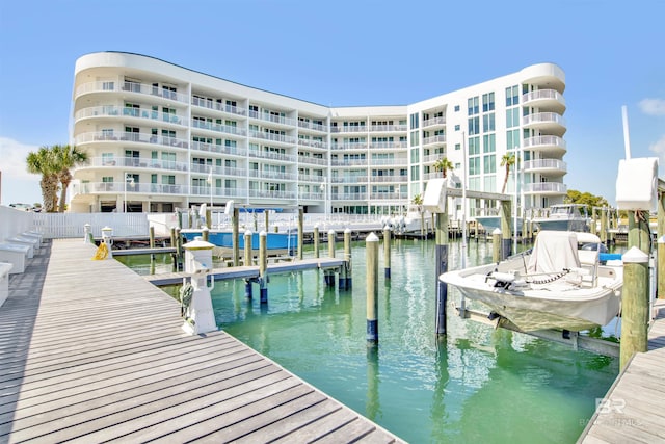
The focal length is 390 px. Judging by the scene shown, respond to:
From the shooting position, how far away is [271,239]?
2378 cm

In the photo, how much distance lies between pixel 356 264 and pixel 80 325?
17.4 m

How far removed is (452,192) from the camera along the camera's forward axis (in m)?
8.55

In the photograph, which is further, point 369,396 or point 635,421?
point 369,396

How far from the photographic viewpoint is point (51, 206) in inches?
1355

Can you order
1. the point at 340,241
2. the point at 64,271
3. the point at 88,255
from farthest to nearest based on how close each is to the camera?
the point at 340,241 → the point at 88,255 → the point at 64,271

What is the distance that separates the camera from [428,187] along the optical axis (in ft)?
28.8

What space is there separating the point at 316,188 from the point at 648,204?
159ft

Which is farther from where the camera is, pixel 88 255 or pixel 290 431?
pixel 88 255

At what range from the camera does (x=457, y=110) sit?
49531mm

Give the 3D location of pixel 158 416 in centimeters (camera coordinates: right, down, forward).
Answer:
(-165, 184, 368)

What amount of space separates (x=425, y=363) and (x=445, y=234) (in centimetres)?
282

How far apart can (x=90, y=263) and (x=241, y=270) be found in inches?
215

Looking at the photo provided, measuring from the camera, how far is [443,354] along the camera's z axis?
8672 millimetres

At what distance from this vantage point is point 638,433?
11.7 ft

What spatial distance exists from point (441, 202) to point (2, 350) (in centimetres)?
776

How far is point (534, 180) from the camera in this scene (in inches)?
1658

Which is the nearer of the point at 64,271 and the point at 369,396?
the point at 369,396

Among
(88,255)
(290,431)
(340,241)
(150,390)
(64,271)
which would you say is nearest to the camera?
(290,431)

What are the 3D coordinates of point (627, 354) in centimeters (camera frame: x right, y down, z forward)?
(408, 183, 538)

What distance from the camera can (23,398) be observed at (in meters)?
3.98

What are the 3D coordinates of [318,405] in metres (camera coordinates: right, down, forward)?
(-0.14, 1.88, 3.99)

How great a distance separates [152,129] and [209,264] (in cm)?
3850
